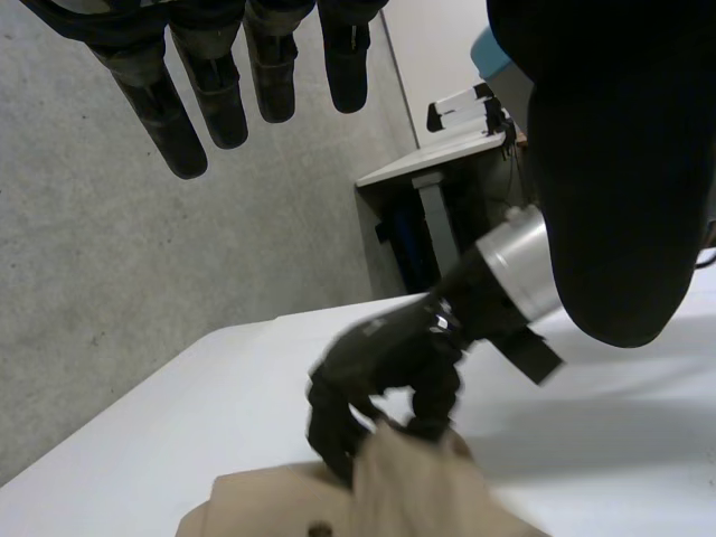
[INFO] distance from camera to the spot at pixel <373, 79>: 2.19 meters
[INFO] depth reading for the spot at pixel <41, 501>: 0.50 meters
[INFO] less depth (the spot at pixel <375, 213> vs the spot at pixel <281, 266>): The spot at pixel <281, 266>
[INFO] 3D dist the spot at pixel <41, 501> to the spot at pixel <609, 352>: 0.64 meters
